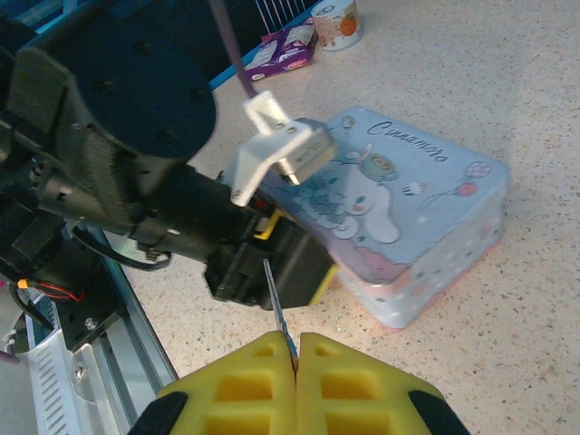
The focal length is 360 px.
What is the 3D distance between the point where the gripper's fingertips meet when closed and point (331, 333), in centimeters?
20.6

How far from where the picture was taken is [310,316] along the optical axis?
12.01 inches

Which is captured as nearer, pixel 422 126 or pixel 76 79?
pixel 76 79

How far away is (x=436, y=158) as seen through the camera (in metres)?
0.26

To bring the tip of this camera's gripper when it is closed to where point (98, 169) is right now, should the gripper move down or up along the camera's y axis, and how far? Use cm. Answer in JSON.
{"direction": "up", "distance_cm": 5.5}

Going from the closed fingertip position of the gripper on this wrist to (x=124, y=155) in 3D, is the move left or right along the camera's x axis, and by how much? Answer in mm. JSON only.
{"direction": "left", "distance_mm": 64}

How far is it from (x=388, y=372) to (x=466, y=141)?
35.9 cm

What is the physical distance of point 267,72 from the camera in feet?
2.06

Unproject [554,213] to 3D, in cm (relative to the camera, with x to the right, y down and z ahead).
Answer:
(21.3, -0.6, 28.4)

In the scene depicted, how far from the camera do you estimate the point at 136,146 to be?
5.17 inches

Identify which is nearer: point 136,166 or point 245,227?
point 136,166

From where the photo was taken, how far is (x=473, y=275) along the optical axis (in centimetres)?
27.6

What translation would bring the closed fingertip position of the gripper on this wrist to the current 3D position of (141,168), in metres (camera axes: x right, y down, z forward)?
(-0.061, -0.056, 0.047)

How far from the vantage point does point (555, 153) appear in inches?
12.61

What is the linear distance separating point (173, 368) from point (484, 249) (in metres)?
0.29

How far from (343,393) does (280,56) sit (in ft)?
2.05

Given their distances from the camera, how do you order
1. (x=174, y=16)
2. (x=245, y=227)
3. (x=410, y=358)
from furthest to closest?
(x=174, y=16)
(x=410, y=358)
(x=245, y=227)

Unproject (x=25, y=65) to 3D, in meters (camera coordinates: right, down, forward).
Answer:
(-0.094, -0.055, 0.124)

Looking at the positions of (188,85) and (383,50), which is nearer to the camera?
(188,85)

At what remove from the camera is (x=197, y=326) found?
341mm

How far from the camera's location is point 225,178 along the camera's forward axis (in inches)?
10.58

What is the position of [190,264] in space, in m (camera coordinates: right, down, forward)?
(-0.114, 0.049, 0.401)

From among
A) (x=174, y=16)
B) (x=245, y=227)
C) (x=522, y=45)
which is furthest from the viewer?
(x=174, y=16)

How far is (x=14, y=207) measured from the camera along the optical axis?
340mm

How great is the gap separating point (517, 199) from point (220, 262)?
0.843 ft

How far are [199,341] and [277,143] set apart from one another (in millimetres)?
205

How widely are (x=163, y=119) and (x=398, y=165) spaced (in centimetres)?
18.8
